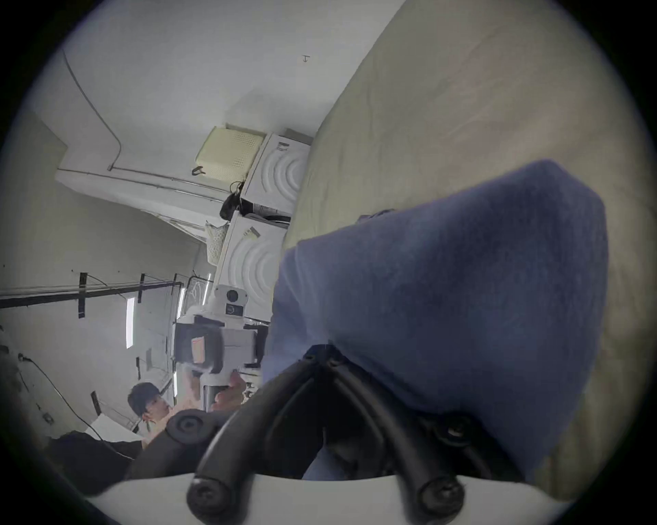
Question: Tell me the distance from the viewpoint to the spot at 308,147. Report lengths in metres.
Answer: 1.20

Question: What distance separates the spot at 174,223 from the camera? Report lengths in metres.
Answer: 2.48

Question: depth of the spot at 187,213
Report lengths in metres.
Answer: 1.81

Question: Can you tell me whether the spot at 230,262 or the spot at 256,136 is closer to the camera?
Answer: spot at 230,262

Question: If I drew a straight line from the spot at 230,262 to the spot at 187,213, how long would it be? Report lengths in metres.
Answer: 1.45

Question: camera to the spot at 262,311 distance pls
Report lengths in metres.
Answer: 1.04

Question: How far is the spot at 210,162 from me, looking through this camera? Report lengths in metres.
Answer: 1.11

